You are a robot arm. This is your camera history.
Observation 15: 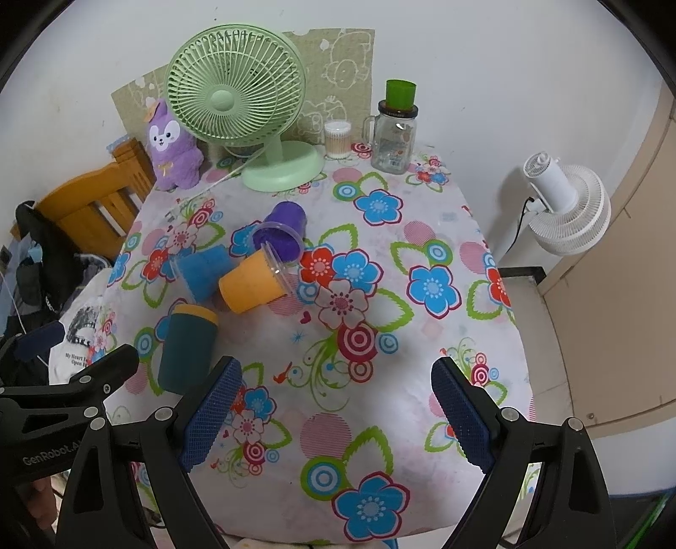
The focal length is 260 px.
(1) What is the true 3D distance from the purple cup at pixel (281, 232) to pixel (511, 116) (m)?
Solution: Looks like 0.666 metres.
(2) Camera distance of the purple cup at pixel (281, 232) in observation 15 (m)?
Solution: Close to 0.340 metres.
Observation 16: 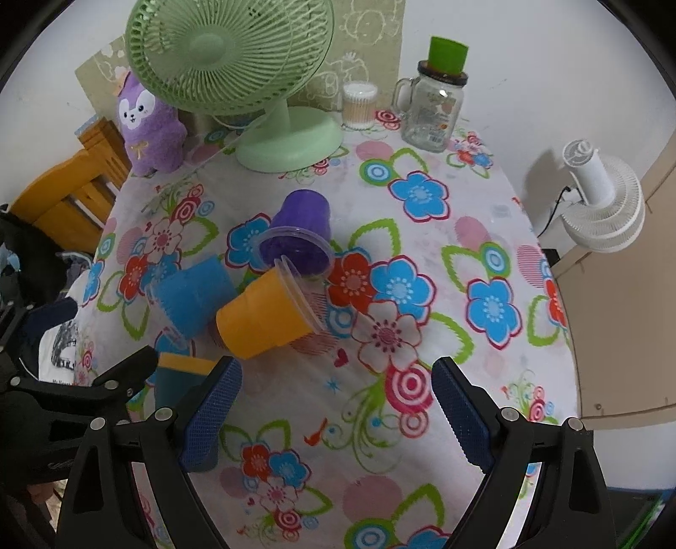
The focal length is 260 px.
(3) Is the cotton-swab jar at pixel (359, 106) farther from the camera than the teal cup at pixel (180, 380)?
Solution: yes
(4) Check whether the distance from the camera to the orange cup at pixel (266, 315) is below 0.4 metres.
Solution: yes
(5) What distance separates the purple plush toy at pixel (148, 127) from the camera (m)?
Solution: I'd estimate 0.281 metres.
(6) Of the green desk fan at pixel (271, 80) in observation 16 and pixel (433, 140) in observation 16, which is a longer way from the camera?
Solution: pixel (433, 140) in observation 16
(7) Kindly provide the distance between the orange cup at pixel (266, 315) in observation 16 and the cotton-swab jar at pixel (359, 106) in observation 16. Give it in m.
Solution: roughly 0.358 metres
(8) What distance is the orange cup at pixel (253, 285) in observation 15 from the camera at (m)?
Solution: Approximately 0.301 metres.
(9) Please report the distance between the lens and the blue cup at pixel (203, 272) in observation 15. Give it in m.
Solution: 0.317 metres, roughly.
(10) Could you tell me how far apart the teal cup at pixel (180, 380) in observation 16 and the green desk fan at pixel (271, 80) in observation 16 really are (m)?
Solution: The distance is about 0.293 metres.
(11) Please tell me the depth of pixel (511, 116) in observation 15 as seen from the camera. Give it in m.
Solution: I'd estimate 0.454 metres.
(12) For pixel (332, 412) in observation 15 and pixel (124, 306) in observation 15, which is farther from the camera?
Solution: Pixel (124, 306) in observation 15, by depth.
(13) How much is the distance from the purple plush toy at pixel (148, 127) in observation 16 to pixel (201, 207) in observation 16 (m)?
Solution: Just about 0.193 metres.
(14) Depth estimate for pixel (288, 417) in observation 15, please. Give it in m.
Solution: Around 0.276 metres.
